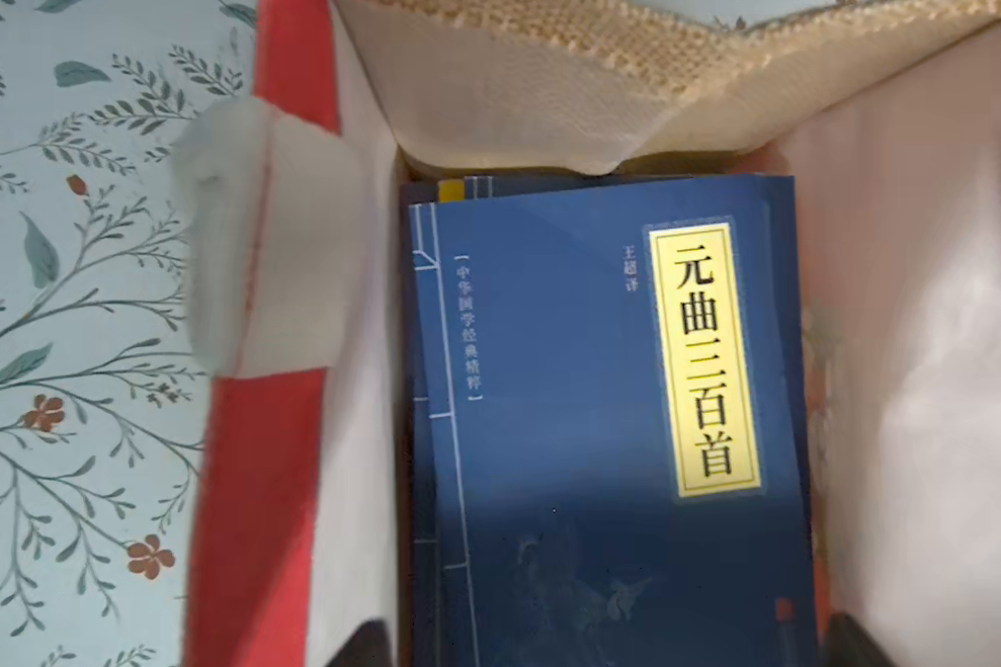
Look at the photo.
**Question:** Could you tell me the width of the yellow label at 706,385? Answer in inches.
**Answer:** About 1.2 inches, judging by the image.

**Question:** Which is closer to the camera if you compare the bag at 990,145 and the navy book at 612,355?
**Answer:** The bag, I think.

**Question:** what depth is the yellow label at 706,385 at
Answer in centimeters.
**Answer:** Approximately 24.3 centimeters.

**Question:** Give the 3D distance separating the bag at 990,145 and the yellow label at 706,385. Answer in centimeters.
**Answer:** It comes to 11.9 centimeters.

